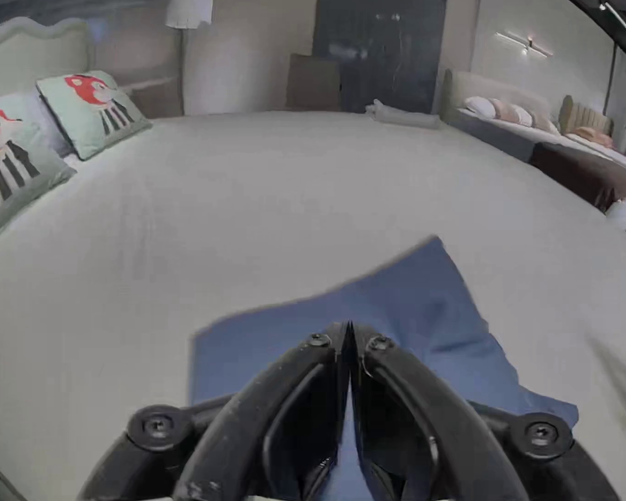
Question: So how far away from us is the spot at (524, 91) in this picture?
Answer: 2.12 meters

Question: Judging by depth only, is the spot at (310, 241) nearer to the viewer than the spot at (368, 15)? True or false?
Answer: true

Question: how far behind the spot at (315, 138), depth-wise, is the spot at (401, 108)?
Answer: 1.84 meters

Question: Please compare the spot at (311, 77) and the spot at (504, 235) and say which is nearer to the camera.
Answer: the spot at (504, 235)

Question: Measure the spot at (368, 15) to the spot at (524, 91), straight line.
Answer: 2.23 meters

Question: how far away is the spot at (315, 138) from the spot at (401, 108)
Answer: 2.44 meters

